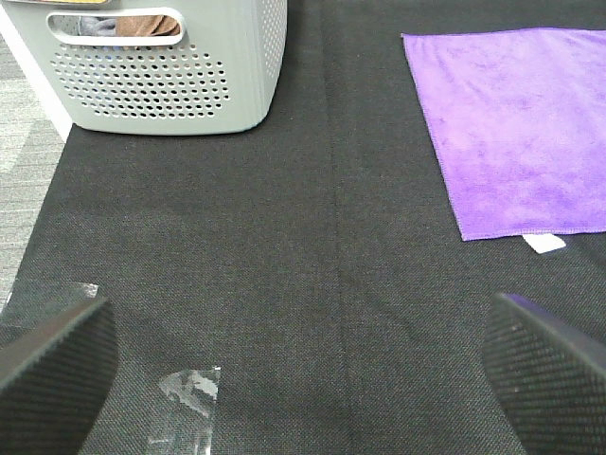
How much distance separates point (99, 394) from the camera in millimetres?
111

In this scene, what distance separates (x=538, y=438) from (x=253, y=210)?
1.164 feet

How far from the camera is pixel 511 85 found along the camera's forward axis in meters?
0.550

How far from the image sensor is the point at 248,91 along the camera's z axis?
45.0 cm

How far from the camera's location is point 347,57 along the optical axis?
592 millimetres

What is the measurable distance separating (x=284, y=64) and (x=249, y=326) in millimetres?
348

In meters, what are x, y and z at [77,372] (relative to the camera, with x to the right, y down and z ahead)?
(-0.048, 0.035, 0.101)

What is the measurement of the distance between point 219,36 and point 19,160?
4.021 ft

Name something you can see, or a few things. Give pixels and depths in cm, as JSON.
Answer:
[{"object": "tag", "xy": [544, 244], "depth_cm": 41.5}, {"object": "cover", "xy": [190, 404], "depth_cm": 33.0}]

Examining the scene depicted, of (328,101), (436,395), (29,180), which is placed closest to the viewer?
(436,395)

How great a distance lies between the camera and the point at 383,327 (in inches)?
14.38

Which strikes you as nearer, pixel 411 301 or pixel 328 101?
pixel 411 301

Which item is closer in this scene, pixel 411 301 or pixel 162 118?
pixel 411 301

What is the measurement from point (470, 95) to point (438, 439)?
37.7cm

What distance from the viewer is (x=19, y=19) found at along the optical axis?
371 mm

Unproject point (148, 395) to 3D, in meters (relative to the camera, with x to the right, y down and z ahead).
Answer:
(-0.108, 0.134, 0.334)

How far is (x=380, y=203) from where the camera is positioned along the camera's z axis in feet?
1.456

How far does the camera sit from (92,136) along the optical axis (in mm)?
501
